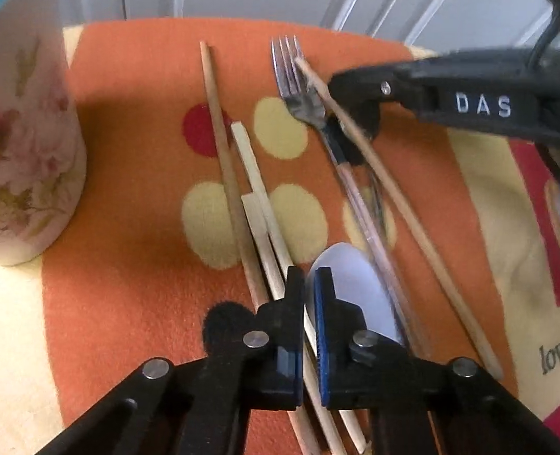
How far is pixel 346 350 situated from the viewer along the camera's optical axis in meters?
0.078

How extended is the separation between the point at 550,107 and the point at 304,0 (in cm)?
50.4

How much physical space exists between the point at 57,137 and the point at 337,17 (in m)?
0.537

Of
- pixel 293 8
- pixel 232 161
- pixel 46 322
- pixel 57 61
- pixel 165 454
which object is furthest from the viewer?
pixel 293 8

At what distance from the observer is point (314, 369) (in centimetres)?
13.4

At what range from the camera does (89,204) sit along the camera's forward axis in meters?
0.135

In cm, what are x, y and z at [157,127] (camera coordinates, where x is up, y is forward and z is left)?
(5.1, 15.5, 6.6)

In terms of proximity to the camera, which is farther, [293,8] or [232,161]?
[293,8]

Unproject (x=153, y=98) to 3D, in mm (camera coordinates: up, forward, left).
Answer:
(71, 160, 73)

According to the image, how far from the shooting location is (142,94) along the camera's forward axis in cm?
15.9

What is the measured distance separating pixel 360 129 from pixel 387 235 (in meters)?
0.063

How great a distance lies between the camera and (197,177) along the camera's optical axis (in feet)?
0.501

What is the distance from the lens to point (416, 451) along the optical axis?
0.145 feet

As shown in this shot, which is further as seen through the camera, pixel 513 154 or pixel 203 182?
pixel 513 154

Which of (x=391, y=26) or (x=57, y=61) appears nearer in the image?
(x=57, y=61)

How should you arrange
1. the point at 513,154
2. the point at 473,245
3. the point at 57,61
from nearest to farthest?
1. the point at 57,61
2. the point at 473,245
3. the point at 513,154

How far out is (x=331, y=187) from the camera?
0.551ft

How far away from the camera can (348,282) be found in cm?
15.0

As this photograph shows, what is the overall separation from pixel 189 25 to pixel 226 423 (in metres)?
0.226

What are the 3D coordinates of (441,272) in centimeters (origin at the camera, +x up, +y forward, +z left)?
(-2.7, 16.1, -8.9)

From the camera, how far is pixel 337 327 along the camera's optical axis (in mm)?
87

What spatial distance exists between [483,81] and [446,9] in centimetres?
57.6

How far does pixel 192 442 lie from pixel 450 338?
0.155 meters
